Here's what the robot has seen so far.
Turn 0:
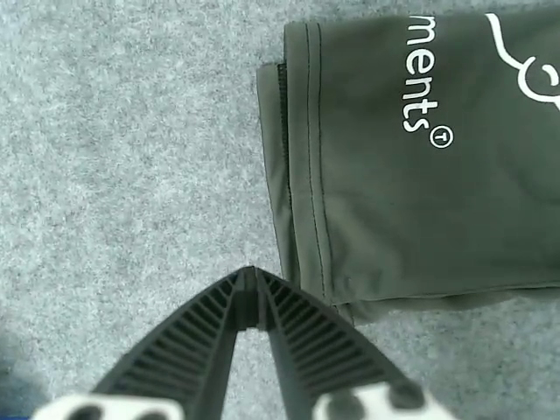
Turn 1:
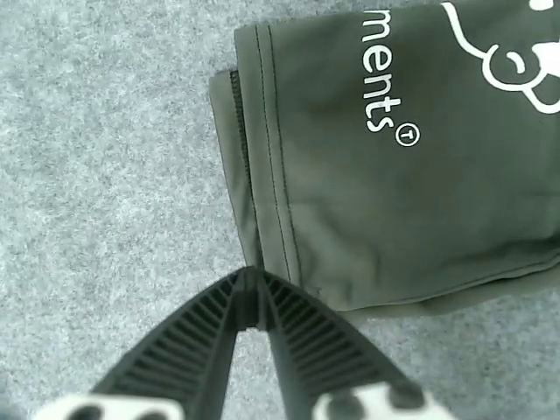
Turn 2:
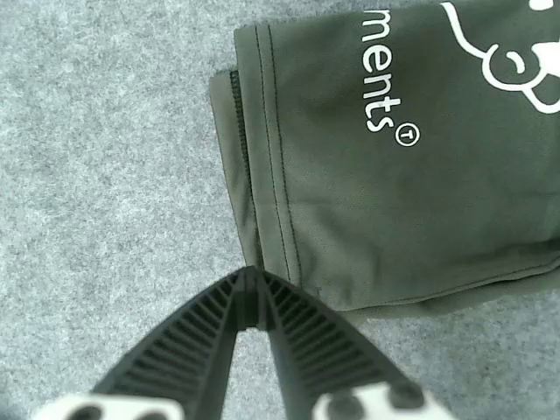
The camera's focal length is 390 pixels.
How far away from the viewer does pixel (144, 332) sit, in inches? 9 in
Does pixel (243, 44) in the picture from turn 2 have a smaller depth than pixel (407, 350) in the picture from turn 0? yes
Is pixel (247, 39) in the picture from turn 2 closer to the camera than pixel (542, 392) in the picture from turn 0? yes
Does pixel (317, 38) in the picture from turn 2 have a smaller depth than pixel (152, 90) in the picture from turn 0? yes
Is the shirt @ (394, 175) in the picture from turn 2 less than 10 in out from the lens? yes
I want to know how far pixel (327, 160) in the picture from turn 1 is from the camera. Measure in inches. 8 in
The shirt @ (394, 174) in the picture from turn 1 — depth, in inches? 8 in
